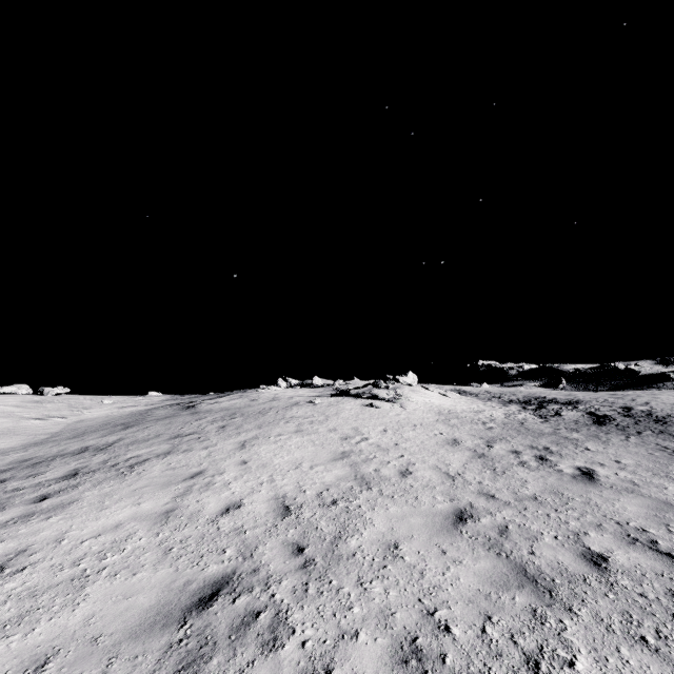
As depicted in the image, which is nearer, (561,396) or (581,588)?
(581,588)

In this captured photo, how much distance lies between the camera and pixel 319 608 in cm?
384

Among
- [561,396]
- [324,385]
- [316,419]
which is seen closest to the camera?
[316,419]

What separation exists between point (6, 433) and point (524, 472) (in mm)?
17273

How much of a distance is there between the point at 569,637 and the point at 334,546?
2944 mm

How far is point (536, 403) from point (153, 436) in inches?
916

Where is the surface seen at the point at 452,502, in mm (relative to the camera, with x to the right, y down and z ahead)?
(2266, 3259, 6621)

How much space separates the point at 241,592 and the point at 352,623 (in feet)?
4.81

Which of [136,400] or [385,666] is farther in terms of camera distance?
[136,400]

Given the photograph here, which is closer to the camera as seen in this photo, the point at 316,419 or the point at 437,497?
the point at 437,497

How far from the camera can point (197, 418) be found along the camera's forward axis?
14.2m

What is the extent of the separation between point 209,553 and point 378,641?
288 centimetres

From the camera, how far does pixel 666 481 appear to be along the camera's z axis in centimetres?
731

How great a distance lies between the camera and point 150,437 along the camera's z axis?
37.7 feet

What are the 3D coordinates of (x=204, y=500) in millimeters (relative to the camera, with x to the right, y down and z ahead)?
(-2641, 3272, 6734)

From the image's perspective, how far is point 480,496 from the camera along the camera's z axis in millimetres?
6883

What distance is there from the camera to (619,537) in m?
5.11

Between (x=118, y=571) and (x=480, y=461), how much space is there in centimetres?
837

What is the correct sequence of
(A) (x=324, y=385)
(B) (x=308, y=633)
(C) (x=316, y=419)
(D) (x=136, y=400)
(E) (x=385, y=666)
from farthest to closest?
(A) (x=324, y=385) > (D) (x=136, y=400) > (C) (x=316, y=419) > (B) (x=308, y=633) > (E) (x=385, y=666)

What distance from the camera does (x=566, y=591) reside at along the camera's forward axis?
157 inches

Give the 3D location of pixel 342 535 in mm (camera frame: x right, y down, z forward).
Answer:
(93, 3194, 5422)

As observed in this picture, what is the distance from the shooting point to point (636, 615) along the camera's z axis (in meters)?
3.58

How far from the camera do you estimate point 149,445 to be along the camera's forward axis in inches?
415
